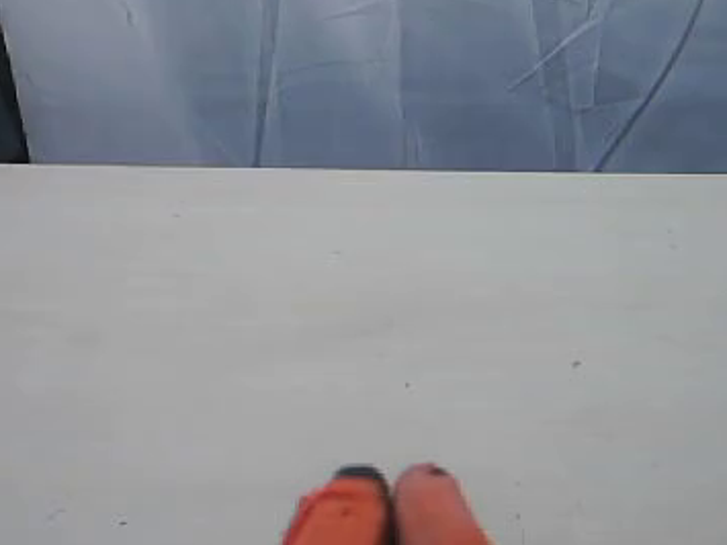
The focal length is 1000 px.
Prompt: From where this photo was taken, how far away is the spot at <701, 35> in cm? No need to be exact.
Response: Seen from the camera, the spot at <701, 35> lies at a depth of 77 cm.

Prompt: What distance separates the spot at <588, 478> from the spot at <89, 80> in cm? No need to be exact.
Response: Between the spot at <588, 478> and the spot at <89, 80>, the distance is 55 cm.

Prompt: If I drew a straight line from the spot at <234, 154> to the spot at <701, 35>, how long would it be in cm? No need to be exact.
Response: The Euclidean distance from the spot at <234, 154> to the spot at <701, 35> measures 38 cm.

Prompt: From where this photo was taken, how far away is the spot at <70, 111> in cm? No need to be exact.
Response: The distance from the camera to the spot at <70, 111> is 81 cm.

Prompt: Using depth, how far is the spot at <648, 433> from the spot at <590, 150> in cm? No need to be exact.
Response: Measured point to point, the spot at <648, 433> and the spot at <590, 150> are 42 cm apart.

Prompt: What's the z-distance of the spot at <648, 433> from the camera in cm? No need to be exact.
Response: The image puts the spot at <648, 433> at a depth of 44 cm.

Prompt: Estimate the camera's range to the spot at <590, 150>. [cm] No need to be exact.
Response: The z-distance from the camera to the spot at <590, 150> is 82 cm.

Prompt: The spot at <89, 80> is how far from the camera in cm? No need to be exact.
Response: The distance from the camera to the spot at <89, 80> is 80 cm.

